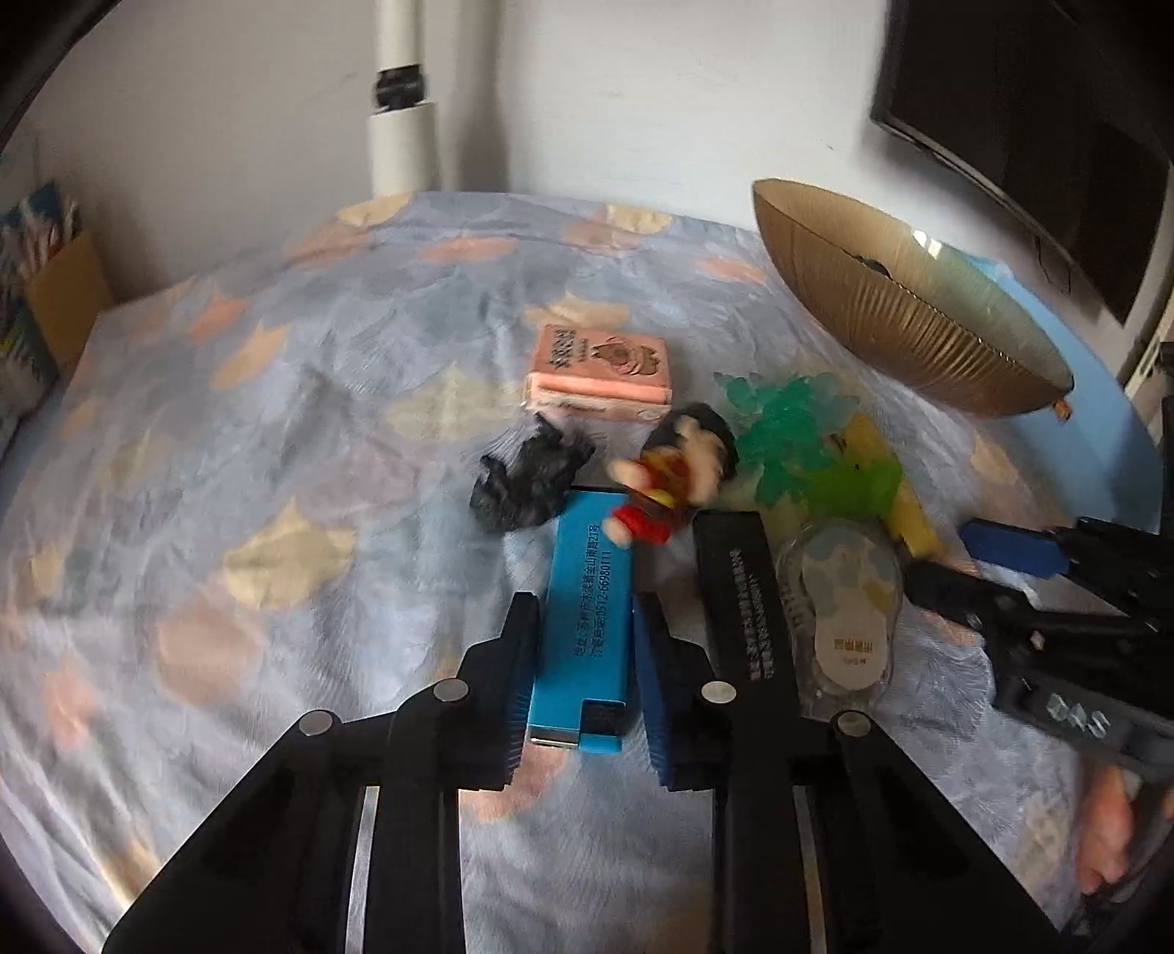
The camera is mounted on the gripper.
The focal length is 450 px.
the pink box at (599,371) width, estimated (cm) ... 5.4
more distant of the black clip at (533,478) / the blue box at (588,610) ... black clip
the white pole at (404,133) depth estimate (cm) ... 19.4
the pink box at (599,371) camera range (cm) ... 16.9
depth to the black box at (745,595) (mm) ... 123
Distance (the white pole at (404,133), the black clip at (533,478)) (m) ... 0.240
